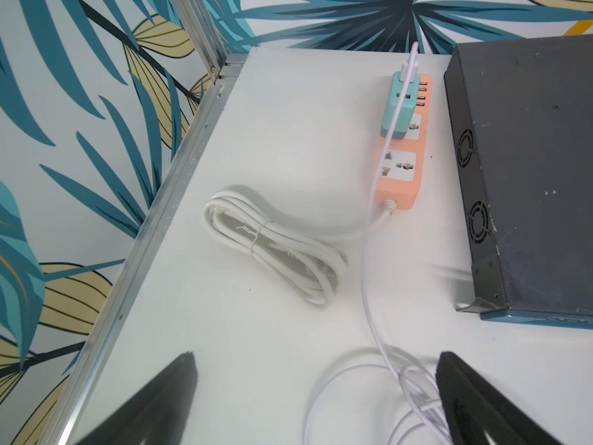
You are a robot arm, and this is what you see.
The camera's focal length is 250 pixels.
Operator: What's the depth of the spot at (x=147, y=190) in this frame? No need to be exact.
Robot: 0.38 metres
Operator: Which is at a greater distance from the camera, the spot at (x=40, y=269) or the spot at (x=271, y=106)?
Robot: the spot at (x=271, y=106)
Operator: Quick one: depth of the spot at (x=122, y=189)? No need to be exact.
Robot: 0.34 metres
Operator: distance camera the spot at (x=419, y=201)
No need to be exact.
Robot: 0.26 metres
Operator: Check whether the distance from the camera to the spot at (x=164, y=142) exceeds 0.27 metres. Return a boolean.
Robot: true
